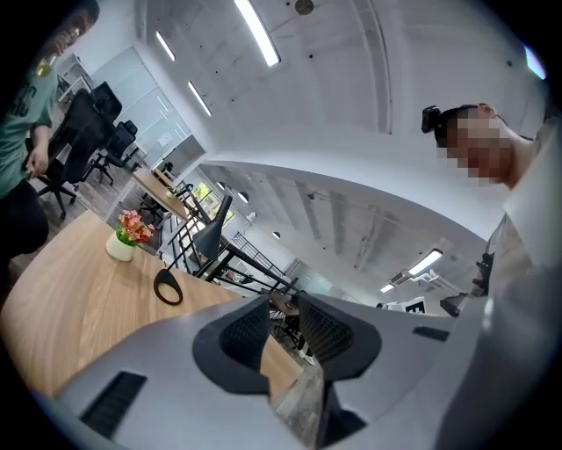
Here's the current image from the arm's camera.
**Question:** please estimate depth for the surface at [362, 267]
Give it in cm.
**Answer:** 478.5 centimeters

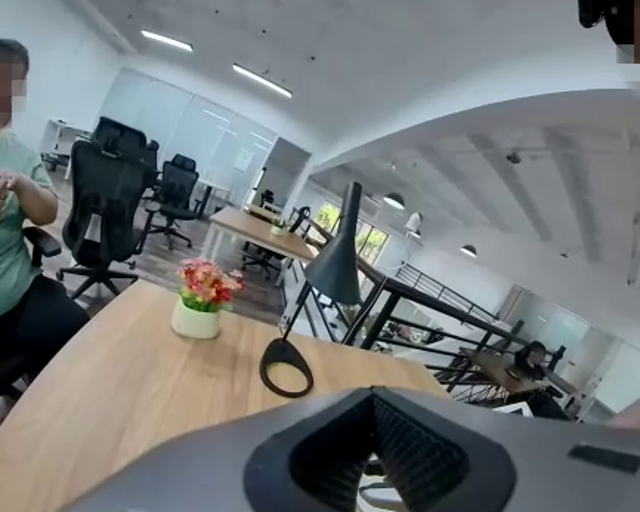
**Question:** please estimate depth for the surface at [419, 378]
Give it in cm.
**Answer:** 77.9 centimeters

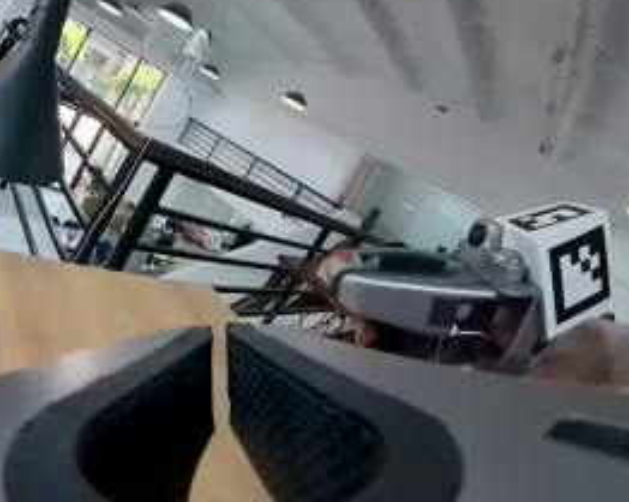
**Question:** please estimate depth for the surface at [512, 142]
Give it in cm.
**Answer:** 519.1 centimeters

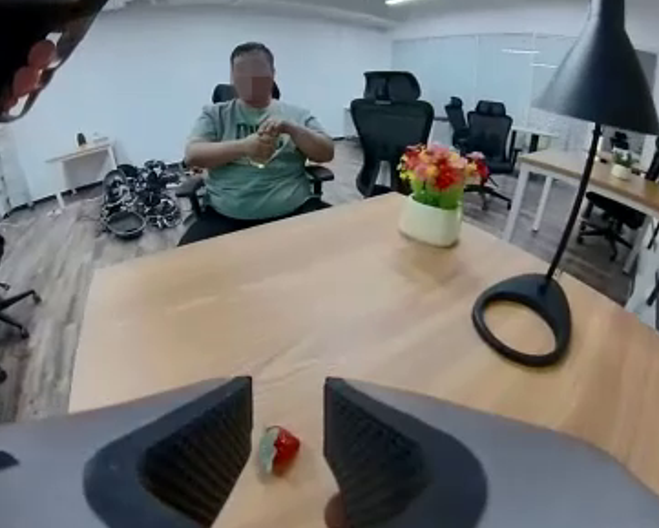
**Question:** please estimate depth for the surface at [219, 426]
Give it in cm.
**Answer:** 8.2 centimeters

